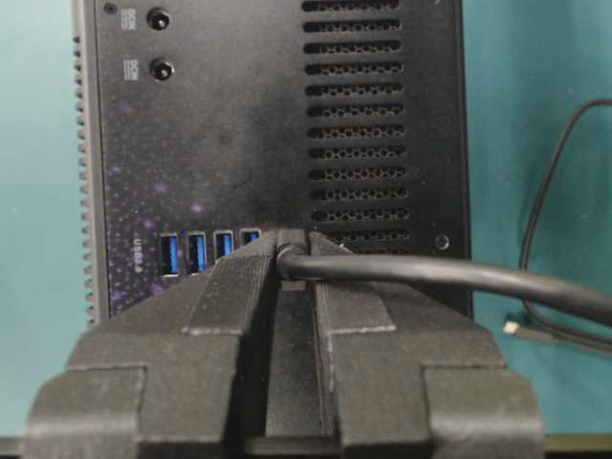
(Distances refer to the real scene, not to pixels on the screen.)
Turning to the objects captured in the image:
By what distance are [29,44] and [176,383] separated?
1.143ft

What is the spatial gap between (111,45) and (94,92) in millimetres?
15

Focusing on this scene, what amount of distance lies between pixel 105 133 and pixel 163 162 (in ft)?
0.063

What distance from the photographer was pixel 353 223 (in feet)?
0.628

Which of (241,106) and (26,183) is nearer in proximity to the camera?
(241,106)

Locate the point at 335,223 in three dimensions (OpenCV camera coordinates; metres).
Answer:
(0.010, -0.005, 0.191)

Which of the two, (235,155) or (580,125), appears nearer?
(235,155)

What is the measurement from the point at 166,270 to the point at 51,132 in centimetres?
21.9

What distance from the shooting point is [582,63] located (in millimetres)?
375

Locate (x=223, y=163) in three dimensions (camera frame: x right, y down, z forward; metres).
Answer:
(-0.024, -0.023, 0.189)

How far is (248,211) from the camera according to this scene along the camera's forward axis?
0.624 feet

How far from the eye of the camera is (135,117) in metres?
0.188

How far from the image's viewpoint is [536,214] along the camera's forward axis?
1.246 feet

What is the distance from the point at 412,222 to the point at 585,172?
23.6 cm

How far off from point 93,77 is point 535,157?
279 mm

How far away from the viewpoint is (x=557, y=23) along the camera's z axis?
1.232ft

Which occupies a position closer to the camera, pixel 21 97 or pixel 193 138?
pixel 193 138

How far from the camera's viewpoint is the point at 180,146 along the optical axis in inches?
7.43

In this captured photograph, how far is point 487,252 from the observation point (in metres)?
0.379

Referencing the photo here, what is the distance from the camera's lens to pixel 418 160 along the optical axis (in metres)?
0.190

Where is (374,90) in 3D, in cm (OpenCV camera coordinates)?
(2.2, -4.6, 19.1)
